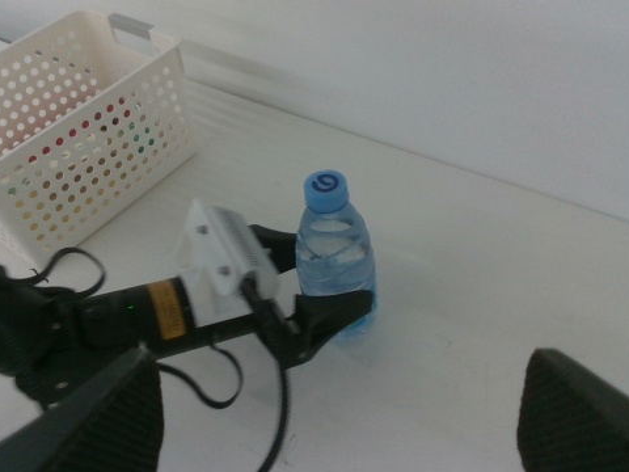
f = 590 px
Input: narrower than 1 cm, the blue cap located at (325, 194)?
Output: No
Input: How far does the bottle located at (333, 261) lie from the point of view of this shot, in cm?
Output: 44.0 cm
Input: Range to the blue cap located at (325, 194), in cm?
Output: 40.3 cm
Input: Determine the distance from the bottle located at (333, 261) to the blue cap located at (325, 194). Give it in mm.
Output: 60 mm
